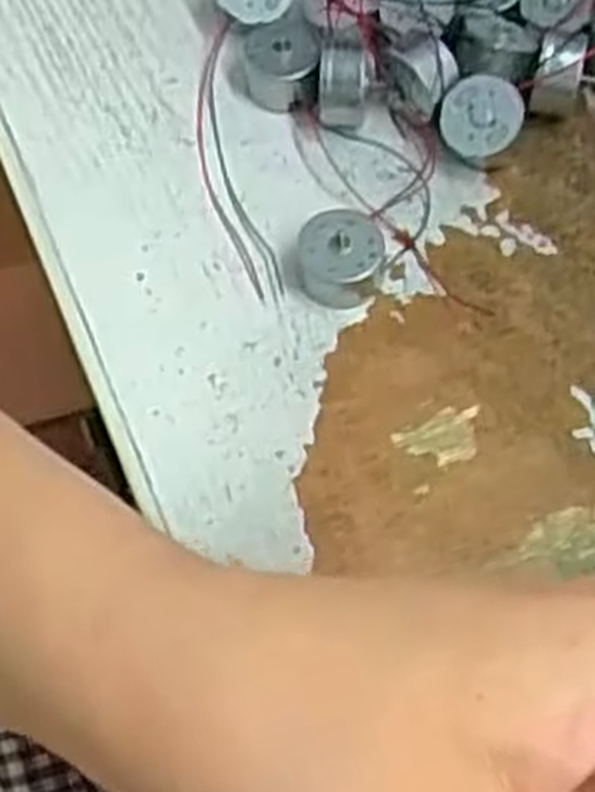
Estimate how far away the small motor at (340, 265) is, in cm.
30.4
